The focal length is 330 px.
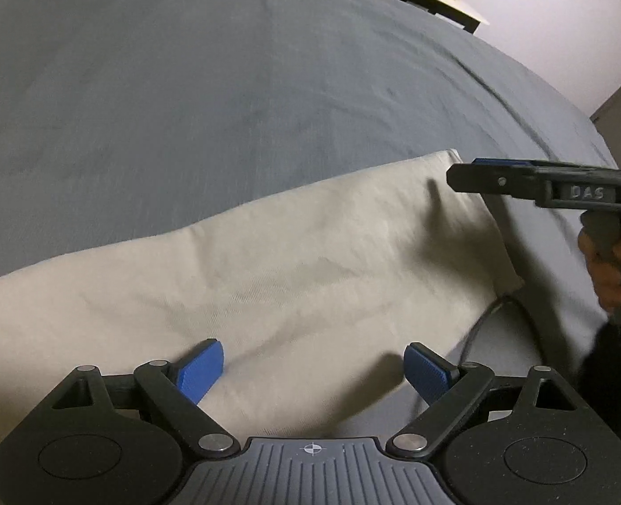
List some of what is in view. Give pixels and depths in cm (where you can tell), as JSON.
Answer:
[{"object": "grey bed", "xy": [224, 92], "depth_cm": 22.5}, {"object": "beige garment", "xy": [295, 270], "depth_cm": 17.2}, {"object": "thin dark cable", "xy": [482, 319]}]

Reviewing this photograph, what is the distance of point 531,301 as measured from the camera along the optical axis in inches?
8.79

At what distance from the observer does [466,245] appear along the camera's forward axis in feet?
0.722

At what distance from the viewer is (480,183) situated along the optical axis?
19.8 cm

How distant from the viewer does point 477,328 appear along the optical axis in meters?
0.192

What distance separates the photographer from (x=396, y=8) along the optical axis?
1.387ft

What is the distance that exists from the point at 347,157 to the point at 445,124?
138 mm

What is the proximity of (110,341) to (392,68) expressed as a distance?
0.353 m

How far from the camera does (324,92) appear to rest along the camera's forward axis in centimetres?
25.7

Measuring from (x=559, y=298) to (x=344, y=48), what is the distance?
32.9 cm

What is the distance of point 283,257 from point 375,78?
0.742 ft

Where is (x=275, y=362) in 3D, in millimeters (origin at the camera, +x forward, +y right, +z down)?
(150, -16, 52)

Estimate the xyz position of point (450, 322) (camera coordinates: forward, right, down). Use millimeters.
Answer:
(188, 86, 42)

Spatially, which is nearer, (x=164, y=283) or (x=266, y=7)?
(x=164, y=283)

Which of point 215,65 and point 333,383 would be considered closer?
point 333,383

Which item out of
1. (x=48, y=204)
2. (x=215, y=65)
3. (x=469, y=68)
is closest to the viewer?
(x=48, y=204)

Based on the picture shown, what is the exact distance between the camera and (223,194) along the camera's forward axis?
0.608ft

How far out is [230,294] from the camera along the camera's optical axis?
158mm
